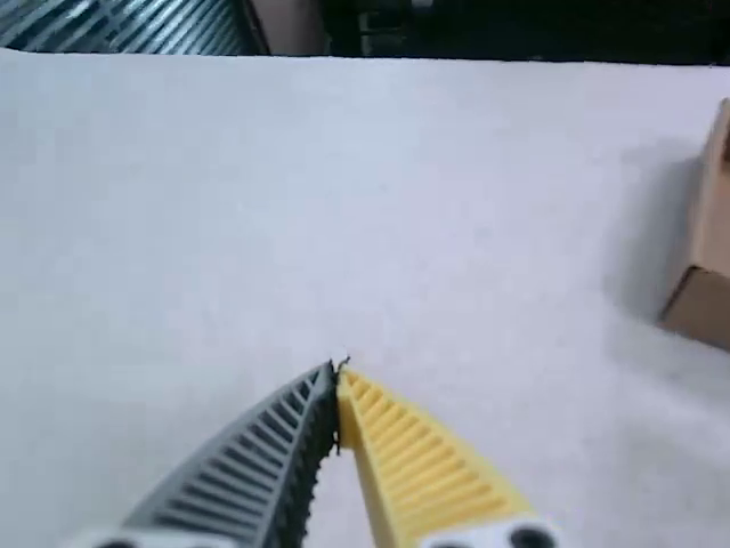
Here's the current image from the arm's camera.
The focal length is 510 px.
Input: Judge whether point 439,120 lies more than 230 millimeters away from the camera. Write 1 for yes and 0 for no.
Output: 1
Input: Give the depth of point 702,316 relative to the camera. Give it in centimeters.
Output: Approximately 24.9 centimeters.
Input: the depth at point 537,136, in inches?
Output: Approximately 15.5 inches.
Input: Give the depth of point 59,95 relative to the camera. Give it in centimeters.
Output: Approximately 40.8 centimeters.
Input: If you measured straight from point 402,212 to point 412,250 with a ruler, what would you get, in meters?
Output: Approximately 0.034 meters.
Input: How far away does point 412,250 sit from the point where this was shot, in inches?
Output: Approximately 12.0 inches.
